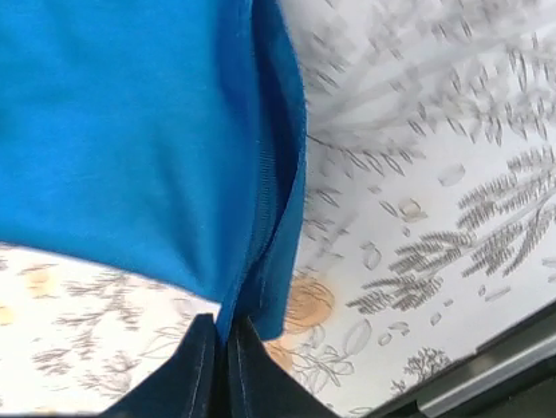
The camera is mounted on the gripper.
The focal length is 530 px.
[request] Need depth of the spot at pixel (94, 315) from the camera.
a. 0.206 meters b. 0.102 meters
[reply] a
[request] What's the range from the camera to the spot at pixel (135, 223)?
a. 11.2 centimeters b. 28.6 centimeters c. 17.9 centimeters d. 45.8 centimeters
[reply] c
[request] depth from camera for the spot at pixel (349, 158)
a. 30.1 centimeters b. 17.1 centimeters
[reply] b
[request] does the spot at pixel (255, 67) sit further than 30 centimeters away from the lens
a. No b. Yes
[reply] a
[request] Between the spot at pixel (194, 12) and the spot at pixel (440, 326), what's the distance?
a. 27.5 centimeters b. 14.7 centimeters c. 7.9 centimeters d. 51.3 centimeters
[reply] b
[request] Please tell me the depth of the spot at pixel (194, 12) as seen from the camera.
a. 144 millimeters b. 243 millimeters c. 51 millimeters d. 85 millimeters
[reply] a
